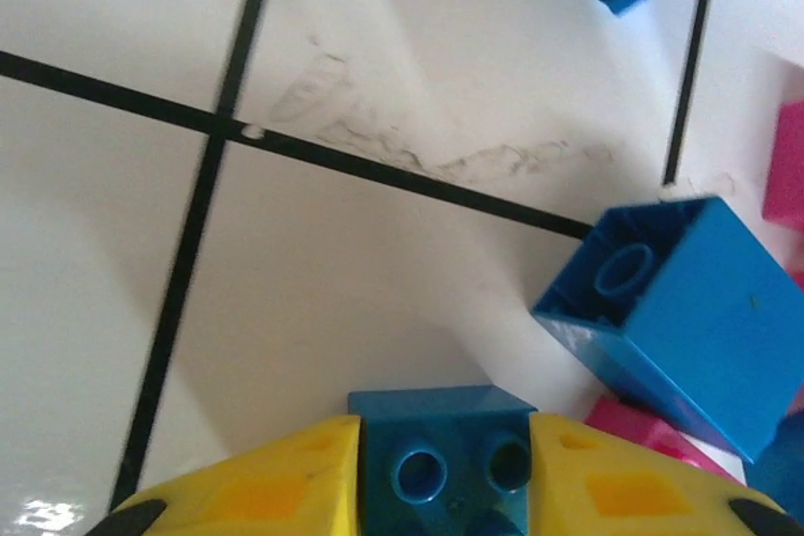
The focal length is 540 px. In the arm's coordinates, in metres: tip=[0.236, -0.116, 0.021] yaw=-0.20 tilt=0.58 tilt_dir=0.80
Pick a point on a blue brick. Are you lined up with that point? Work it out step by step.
Blue brick: pixel (447, 475)
Where the gripper would land: (438, 443)
Error right in the picture ≈ -0.002 m
Error up in the picture ≈ -0.002 m
Picture right, in the arm's axes = (cos(yaw), sin(yaw)) = (cos(-0.20), sin(-0.20)) = (0.980, -0.199)
Picture up, in the arm's axes = (-sin(yaw), cos(yaw)) = (0.199, 0.980)
Move = error right · picture right + error up · picture up = -0.002 · (0.980, -0.199) + (-0.002) · (0.199, 0.980) = (-0.002, -0.002) m
Goal = tip + move = (0.236, -0.116) + (-0.002, -0.002) = (0.234, -0.118) m
Length of the move = √((-0.002)² + (-0.002)²) = 0.003 m
Lined up (within 0.02 m)? 0.003 < 0.02, so yes
